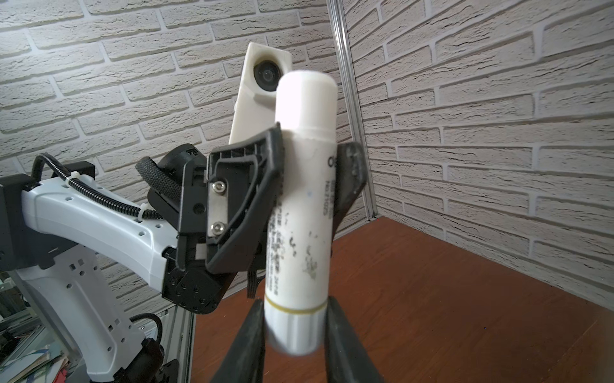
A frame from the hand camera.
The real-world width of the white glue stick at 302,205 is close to 21 millimeters.
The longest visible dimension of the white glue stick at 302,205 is 91 millimeters.
